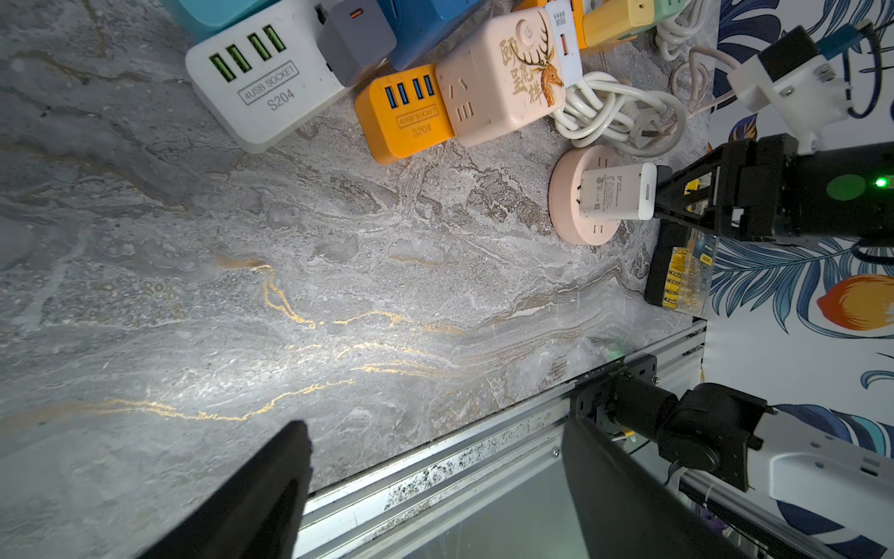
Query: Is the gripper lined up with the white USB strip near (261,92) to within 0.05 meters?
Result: no
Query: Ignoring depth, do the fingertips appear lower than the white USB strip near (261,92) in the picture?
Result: yes
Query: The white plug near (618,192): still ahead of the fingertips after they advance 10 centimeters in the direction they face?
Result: yes
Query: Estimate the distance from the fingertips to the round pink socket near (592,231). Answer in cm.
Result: about 30.8 centimeters
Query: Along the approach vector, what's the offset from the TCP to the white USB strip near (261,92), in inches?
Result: about 5.0 inches
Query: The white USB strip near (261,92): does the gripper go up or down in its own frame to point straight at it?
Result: up
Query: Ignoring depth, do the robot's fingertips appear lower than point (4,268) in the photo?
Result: yes
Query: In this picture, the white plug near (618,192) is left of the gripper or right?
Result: right
